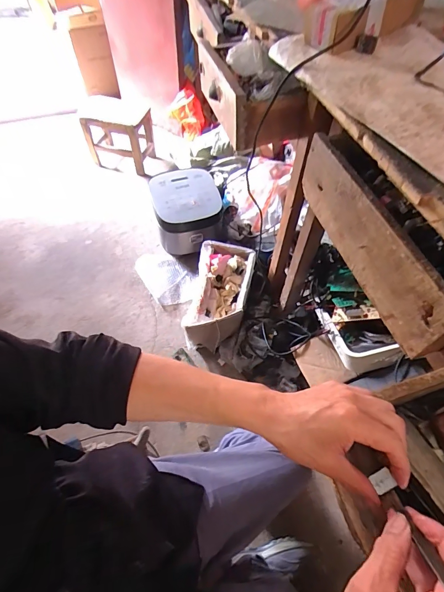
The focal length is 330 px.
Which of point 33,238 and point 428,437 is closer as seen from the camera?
point 428,437

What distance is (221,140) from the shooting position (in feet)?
4.44

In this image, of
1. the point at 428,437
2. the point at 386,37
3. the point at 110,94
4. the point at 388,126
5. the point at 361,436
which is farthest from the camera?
the point at 110,94

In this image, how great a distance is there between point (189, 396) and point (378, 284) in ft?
1.17

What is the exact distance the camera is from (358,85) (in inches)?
20.97

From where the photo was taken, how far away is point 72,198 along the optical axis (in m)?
1.72

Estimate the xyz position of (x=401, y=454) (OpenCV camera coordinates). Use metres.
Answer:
(0.161, 0.142, 0.299)

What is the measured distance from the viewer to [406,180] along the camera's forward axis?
421 millimetres

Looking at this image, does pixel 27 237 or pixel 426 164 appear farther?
pixel 27 237

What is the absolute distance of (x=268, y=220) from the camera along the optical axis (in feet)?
4.07

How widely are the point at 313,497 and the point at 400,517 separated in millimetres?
798

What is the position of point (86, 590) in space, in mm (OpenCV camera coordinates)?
(-111, 243, 275)

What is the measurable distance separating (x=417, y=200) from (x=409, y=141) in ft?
0.33

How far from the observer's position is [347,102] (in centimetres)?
50.7

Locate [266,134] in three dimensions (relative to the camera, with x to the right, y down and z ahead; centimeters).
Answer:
(9.4, -34.1, 70.3)

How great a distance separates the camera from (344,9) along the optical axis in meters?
0.56

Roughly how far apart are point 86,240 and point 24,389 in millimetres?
1179

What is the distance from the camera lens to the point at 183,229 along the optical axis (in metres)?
1.19

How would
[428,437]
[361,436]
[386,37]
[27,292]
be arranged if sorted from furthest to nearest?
[27,292] → [386,37] → [428,437] → [361,436]

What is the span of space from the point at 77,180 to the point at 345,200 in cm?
149.9

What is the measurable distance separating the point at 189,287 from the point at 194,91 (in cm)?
94.3

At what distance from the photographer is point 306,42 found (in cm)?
61.6

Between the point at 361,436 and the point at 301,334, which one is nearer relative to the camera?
the point at 361,436
